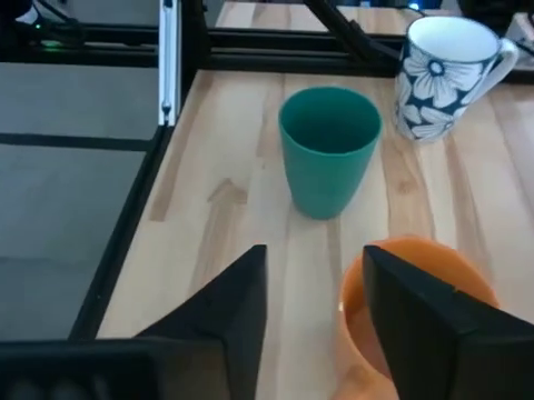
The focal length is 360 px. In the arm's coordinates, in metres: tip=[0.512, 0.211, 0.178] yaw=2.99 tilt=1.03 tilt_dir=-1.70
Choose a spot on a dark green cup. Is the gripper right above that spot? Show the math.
Dark green cup: pixel (329, 117)
Spot straight below the gripper: (313, 385)
Error right in the image: about 0.019 m
Error up in the image: about 0.190 m
Image right, in the arm's axes = (cos(yaw), sin(yaw)) = (cos(2.99), sin(2.99)) = (-0.989, 0.151)
Image up, in the arm's axes = (-sin(yaw), cos(yaw)) = (-0.151, -0.989)
Move = error right * image right + error up * image up = 0.019 * (-0.989, 0.151) + 0.190 * (-0.151, -0.989) = (-0.047, -0.185) m
Target = tip + move = (0.512, 0.211) + (-0.047, -0.185) = (0.465, 0.026) m
Length of the move = sqrt((-0.047)^2 + (-0.185)^2) = 0.191 m
Lined up (within 0.02 m)? 0.191 >= 0.02, so no
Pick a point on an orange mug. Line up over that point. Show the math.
Orange mug: pixel (362, 368)
Spot straight below the gripper: (313, 385)
Error right in the image: about 0.023 m
Error up in the image: about -0.009 m (as if seen from straight overhead; perspective puts the point's pixel above the landing spot)
Image right, in the arm's axes = (cos(yaw), sin(yaw)) = (cos(2.99), sin(2.99)) = (-0.989, 0.151)
Image up, in the arm's axes = (-sin(yaw), cos(yaw)) = (-0.151, -0.989)
Move = error right * image right + error up * image up = 0.023 * (-0.989, 0.151) + (-0.009) * (-0.151, -0.989) = (-0.021, 0.012) m
Target = tip + move = (0.512, 0.211) + (-0.021, 0.012) = (0.491, 0.223) m
Length of the move = sqrt((-0.021)^2 + 0.012^2) = 0.024 m
Lined up to begin with (within 0.02 m)? 0.024 >= 0.02, so no
